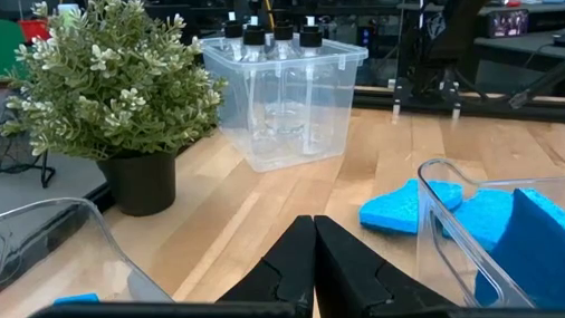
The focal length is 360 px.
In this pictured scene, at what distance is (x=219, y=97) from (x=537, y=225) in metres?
0.286

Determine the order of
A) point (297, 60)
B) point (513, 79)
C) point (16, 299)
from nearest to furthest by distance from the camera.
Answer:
point (16, 299)
point (297, 60)
point (513, 79)

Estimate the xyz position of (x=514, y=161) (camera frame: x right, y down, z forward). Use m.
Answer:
(0.335, 0.003, 0.521)

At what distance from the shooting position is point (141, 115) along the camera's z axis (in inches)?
12.32

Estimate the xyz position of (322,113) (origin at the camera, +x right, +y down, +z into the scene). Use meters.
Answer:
(0.054, -0.062, 0.494)

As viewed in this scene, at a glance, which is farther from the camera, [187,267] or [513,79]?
[513,79]

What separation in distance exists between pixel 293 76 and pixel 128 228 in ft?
0.844

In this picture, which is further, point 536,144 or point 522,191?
point 536,144

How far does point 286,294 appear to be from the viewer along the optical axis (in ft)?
0.196

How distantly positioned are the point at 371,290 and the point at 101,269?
32.8cm

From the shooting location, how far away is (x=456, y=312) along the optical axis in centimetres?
3.5

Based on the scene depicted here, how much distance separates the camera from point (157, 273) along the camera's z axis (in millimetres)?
319

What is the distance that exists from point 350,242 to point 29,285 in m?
0.335

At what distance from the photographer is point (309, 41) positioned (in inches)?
19.35

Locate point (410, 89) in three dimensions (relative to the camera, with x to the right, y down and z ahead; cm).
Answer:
(25.7, -13.9, 73.1)

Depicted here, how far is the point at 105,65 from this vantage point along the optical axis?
304 millimetres

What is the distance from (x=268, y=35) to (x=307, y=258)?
0.495 metres

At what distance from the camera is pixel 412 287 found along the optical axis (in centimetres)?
6.3

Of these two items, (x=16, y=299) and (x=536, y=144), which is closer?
(x=16, y=299)

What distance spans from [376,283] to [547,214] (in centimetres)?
19.0

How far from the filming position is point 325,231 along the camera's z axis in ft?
0.300

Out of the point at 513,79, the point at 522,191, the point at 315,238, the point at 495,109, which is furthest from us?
the point at 513,79

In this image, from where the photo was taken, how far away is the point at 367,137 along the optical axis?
60.8 centimetres
